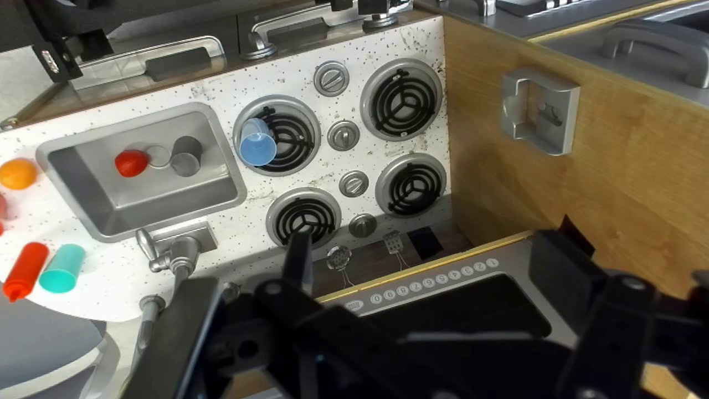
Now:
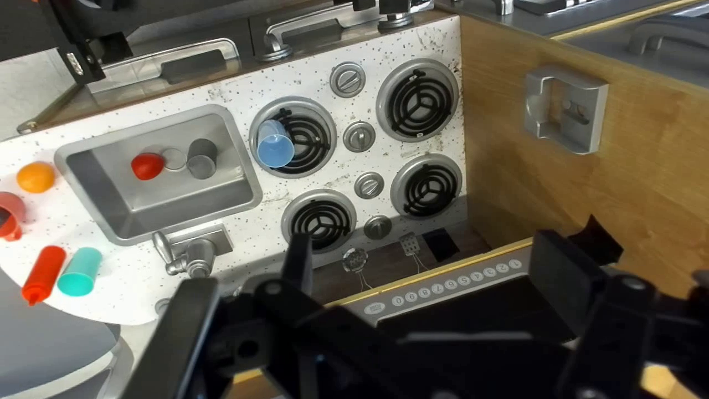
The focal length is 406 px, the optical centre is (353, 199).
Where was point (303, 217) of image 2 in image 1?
[288, 215]
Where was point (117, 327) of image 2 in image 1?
[103, 323]
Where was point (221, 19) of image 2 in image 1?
[209, 15]
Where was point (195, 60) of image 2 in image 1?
[179, 57]
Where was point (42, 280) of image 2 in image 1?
[24, 277]
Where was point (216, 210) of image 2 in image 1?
[201, 207]
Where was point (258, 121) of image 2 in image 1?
[242, 119]
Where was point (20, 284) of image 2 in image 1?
[2, 280]
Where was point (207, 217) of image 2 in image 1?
[191, 214]
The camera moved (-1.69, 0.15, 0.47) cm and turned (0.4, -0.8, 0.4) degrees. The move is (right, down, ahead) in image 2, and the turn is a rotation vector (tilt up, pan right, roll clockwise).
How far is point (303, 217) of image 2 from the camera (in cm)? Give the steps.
Match in image 1: (288, 215)
Lens distortion: small
Without the rotation = (288, 215) rotated by (-0.4, 0.8, -0.4) degrees = (294, 218)
Disparity in x = 294 - 303 = -9 px, too small to triangulate
Depth: about 69.7 cm
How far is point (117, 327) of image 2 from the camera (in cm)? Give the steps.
Match in image 1: (103, 323)
Lens distortion: small
Without the rotation = (103, 323) rotated by (-0.4, 0.8, -0.4) degrees = (111, 327)
Disparity in x = 111 - 117 = -6 px, too small to triangulate
Depth: about 88.6 cm
